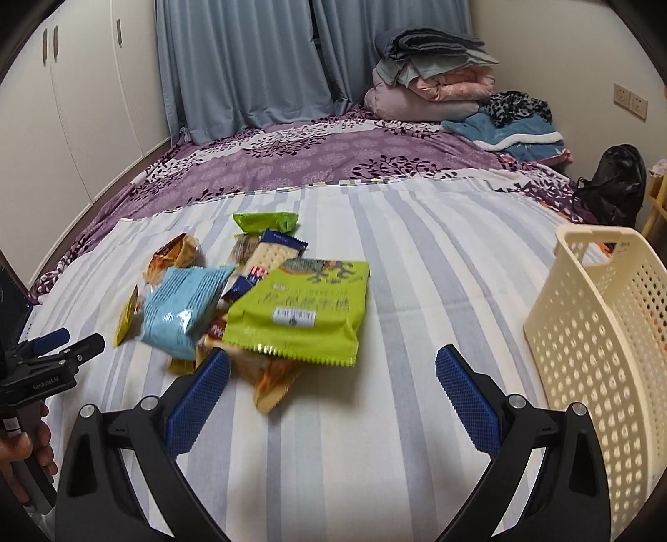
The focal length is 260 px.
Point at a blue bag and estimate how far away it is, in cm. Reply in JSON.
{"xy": [184, 304], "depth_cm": 19.0}
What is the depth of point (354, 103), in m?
1.232
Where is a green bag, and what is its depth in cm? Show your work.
Pixel: (304, 311)
Edges: (237, 301), (363, 315)
Size in the image = √((363 − 237)² + (315 − 301)²) = 127 px
Physical size ≈ 8.6 cm
Depth = focal length × physical size / size in the image = 260 × 8.6 / 127 = 17.6 cm
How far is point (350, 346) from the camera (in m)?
0.143
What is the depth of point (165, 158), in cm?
104.9
